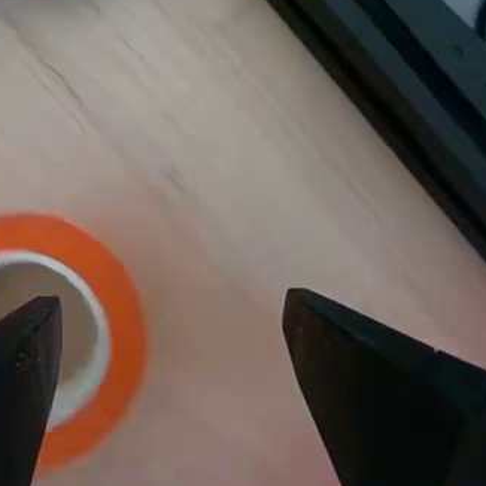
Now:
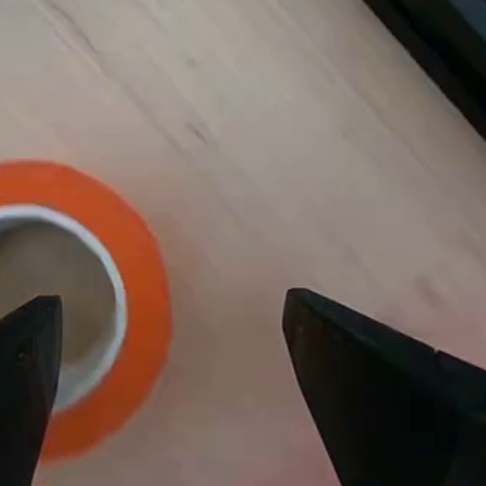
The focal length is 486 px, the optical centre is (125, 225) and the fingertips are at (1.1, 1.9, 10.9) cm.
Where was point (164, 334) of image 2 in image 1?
[142, 360]
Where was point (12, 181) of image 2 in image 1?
[10, 230]
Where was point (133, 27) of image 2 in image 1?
[117, 88]
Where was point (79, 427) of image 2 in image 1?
[66, 440]
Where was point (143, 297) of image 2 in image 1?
[122, 330]
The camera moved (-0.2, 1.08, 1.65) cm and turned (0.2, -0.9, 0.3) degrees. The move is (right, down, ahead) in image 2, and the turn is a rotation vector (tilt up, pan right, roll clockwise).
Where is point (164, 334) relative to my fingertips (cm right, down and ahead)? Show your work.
Match in image 1: (142, 360)
Lens distortion: small
Without the rotation = (142, 360) rotated by (-0.2, 0.9, -0.3) degrees = (150, 362)
Shift in y = 362 - 334 = 28 px
Pixels from centre = 362 - 225 = 137 px
Depth = (focal length * move down - pixels from centre * move ahead) / shift = (486 * 1.08 - 137 * 1.65) / 28 = (524.88 - 226.05) / 28 = 298.83 / 28 = 10.7 cm
Right of the camera = (x - centre x) * depth / focal length = (164 - 125) * 10.7 / 486 = 0.9 cm
Down from the camera = (y - centre y) * depth / focal length = (334 - 225) * 10.7 / 486 = 2.4 cm
From the fingertips = (right, down, depth) - fingertips = (0.9, 2.4, 10.7) - (1.1, 1.9, 10.9) = (-0.2, 0.5, -0.2) cm
Between the fingers? yes
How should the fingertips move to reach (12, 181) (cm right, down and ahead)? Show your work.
Match in image 1: (10, 230)
Lens distortion: small
Without the rotation = (10, 230) rotated by (-0.2, 0.9, -0.3) degrees = (18, 232)
Shift in y = 232 - 181 = 51 px
Pixels from centre = 232 - 225 = 7 px
Depth = (focal length * move down - pixels from centre * move ahead) / shift = (486 * 1.08 - 7 * 1.65) / 51 = (524.88 - 11.55) / 51 = 513.33 / 51 = 10.1 cm
Right of the camera = (x - centre x) * depth / focal length = (12 - 125) * 10.1 / 486 = -2.3 cm
Down from the camera = (y - centre y) * depth / focal length = (181 - 225) * 10.1 / 486 = -0.9 cm
From the fingertips = (right, down, depth) - fingertips = (-2.3, -0.9, 10.1) - (1.1, 1.9, 10.9) = (-3.4, -2.8, -0.8) cm
Between the fingers? no
